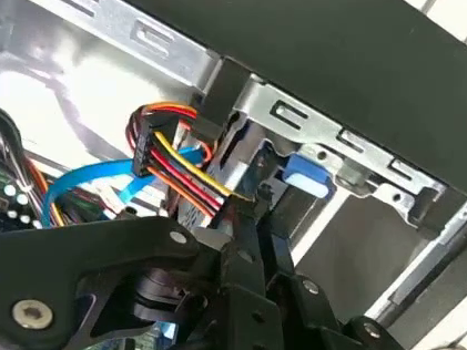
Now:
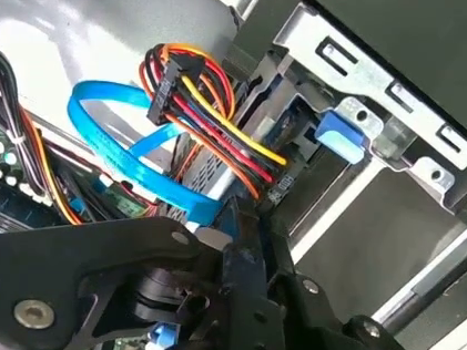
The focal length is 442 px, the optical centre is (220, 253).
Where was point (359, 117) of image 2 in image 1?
[320, 157]
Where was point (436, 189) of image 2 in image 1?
[399, 209]
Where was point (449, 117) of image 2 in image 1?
[395, 154]
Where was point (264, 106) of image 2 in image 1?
[239, 148]
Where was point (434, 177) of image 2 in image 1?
[395, 200]
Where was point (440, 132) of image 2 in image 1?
[391, 165]
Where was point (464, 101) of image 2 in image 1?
[406, 140]
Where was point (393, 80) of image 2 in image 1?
[341, 128]
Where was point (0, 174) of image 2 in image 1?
[14, 214]
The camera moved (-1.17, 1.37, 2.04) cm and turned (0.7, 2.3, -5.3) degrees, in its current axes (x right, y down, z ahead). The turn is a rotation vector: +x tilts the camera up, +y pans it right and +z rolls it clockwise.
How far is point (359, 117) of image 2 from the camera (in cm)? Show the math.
Same point in image 1: (320, 157)
Lens distortion: small
Corrected for the turn = (320, 157) rotated by (-0.7, -2.3, 5.3) degrees = (309, 172)
Disparity in y = 172 − 117 = 55 px
Pixels from centre = 172 − 253 = -81 px
Depth = (focal length × move down − pixels from centre × move ahead) ÷ disparity = (442 × 1.37 − (-81) × 2.04) ÷ 55 = (605.54 − (-165.24)) ÷ 55 = 770.78 ÷ 55 = 14.0 cm
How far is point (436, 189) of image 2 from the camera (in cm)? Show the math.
Same point in image 1: (399, 209)
Lens distortion: small
Corrected for the turn = (399, 209) rotated by (-0.7, -2.3, 5.3) degrees = (382, 231)
Disparity in x = 382 − 436 = -54 px
Pixels from centre = 382 − 220 = 162 px
Depth = (focal length × move right − pixels from centre × move ahead) ÷ disparity = (442 × (-1.17) − 162 × 2.04) ÷ (-54) = (-517.14 − 330.48) ÷ (-54) = -847.62 ÷ (-54) = 15.7 cm
